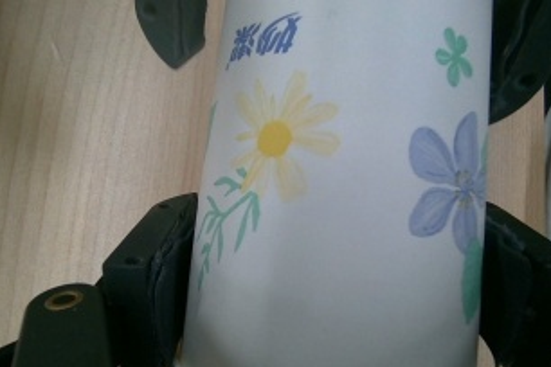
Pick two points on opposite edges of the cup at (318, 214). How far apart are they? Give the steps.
True span: about 4.7 cm
Edges: (196, 212), (482, 217)
Span in pixels = sqrt((482 - 196)^2 + (217 - 212)^2) = 286 px
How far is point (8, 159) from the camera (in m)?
0.142
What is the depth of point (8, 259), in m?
0.137
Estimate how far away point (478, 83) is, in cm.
6.1
